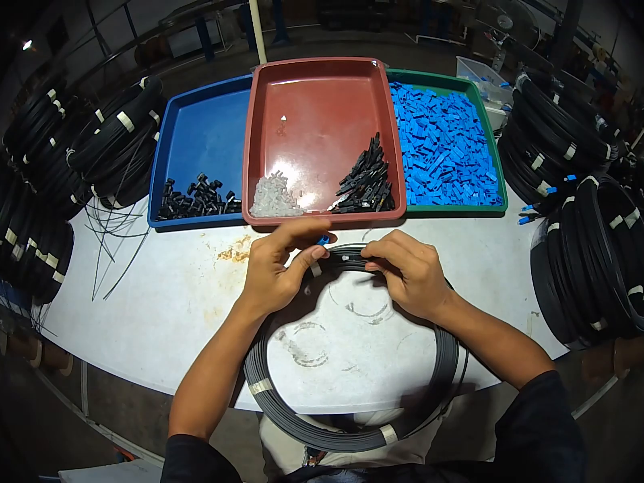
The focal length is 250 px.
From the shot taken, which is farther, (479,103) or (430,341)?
(479,103)

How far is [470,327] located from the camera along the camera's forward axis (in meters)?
0.25

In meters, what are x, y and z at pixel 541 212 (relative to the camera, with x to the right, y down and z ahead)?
(0.477, -0.066, 0.378)

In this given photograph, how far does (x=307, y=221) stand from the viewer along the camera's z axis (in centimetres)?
25.5

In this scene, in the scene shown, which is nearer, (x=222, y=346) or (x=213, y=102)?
(x=222, y=346)

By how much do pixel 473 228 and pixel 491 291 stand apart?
0.13m

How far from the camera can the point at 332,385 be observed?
0.967 feet

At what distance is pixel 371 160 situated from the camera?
0.42 metres

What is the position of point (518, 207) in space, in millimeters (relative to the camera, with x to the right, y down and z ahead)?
(425, -75, 409)

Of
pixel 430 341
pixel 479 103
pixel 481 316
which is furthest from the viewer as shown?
pixel 479 103

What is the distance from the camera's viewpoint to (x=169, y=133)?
448 millimetres

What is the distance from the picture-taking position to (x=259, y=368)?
0.939 ft

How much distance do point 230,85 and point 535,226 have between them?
0.74 metres

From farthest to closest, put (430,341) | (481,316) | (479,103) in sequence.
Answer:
(479,103) > (430,341) > (481,316)

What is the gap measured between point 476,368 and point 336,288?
25.1 centimetres

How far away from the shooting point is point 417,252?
0.26 meters

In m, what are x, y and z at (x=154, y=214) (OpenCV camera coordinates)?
(-0.341, -0.054, 0.418)

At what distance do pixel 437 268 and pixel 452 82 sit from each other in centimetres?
45.4

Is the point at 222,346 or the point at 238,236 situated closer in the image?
the point at 222,346

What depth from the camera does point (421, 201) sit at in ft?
1.32

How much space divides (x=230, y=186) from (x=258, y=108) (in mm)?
162

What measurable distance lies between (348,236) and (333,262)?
0.06m

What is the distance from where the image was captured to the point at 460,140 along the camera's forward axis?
1.363 ft
